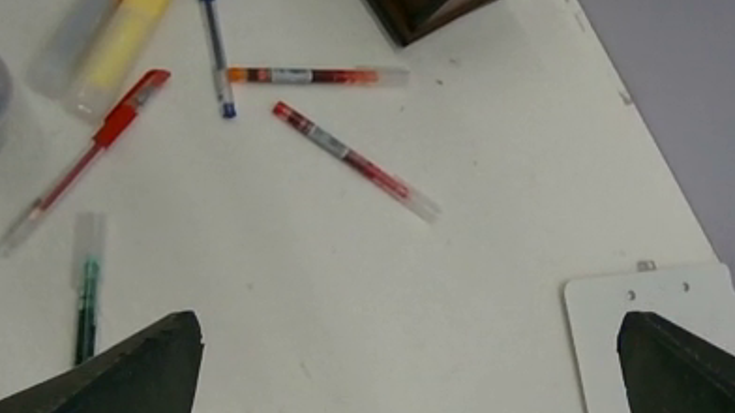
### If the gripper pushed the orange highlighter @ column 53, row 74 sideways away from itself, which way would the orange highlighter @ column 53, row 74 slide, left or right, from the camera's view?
Left.

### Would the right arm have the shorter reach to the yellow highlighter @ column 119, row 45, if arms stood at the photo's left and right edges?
No.

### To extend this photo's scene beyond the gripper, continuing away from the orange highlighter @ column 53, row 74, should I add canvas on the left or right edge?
Right.

